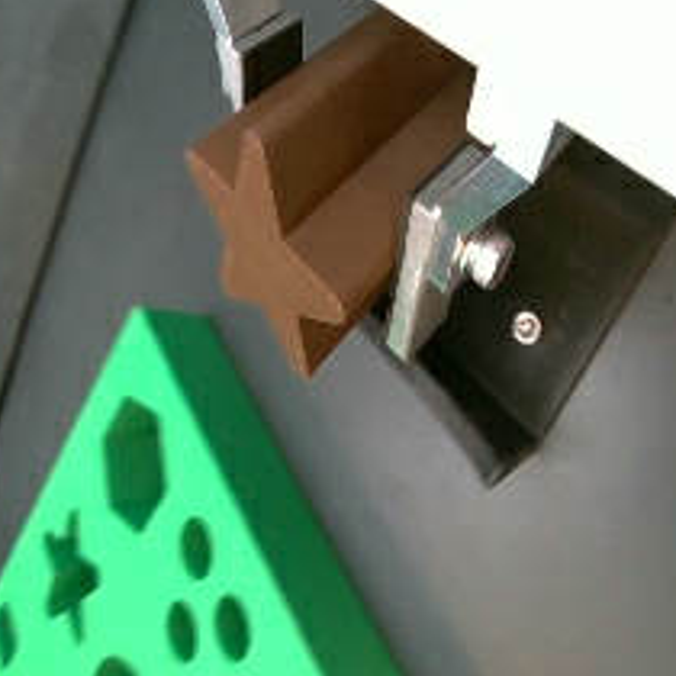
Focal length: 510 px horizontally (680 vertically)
more distant of the point at [140, 590] / the point at [255, 210] = point at [140, 590]
camera-to-point at [342, 30] distance (cm) = 25.8
distance from the point at [140, 590] to the point at [410, 552] (cm) = 13.4
farther-by the point at [165, 352] vs the point at [532, 307] (cm) = 4.3
the point at [410, 552] depth (from camera) (cm) = 23.0
the point at [626, 336] camera range (cm) = 19.4
